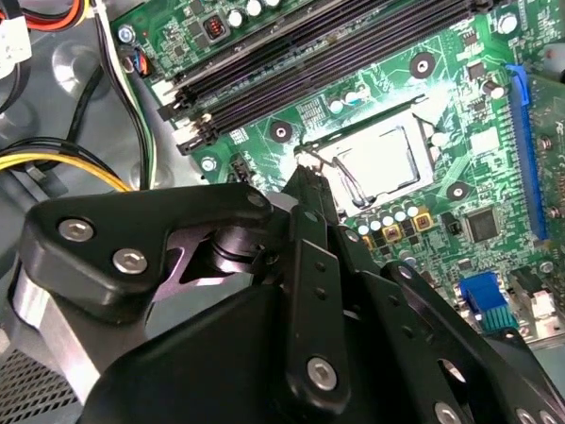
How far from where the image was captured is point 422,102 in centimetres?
18.8

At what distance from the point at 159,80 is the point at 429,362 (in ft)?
0.56

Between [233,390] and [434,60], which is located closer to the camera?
[233,390]

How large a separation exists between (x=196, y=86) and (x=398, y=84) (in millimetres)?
98

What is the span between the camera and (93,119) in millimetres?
205

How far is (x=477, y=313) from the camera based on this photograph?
23.5 cm

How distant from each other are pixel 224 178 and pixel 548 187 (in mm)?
169

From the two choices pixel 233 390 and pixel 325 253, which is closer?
pixel 233 390

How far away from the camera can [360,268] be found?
11.0 cm

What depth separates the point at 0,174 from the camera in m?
0.22

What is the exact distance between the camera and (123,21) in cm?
17.1

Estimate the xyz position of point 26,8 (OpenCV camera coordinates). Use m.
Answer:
(-0.097, -0.077, 0.140)

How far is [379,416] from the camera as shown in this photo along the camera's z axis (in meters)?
0.07

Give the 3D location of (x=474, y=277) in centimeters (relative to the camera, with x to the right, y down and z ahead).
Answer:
(12.6, 4.3, 24.4)

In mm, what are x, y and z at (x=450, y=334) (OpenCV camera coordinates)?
(45, 33, 101)

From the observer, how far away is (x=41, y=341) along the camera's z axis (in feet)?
0.25

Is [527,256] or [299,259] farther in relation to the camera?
[527,256]

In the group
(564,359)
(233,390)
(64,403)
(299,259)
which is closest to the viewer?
(233,390)

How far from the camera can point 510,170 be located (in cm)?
20.6

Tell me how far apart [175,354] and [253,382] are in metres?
0.01

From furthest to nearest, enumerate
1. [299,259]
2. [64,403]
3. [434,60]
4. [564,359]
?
1. [564,359]
2. [434,60]
3. [64,403]
4. [299,259]

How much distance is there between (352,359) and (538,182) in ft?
0.57

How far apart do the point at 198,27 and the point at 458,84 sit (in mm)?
128
